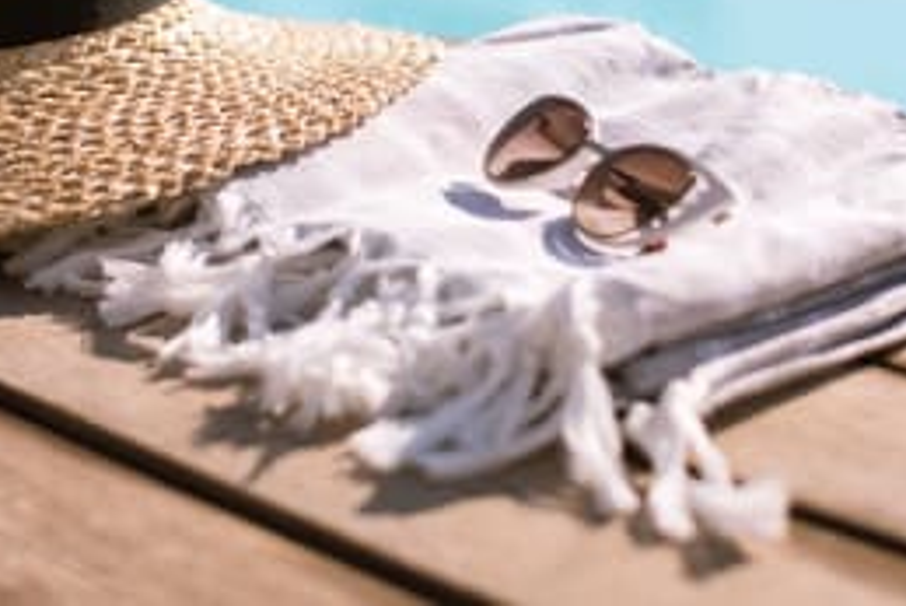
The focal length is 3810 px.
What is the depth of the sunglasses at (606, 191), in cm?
160.3
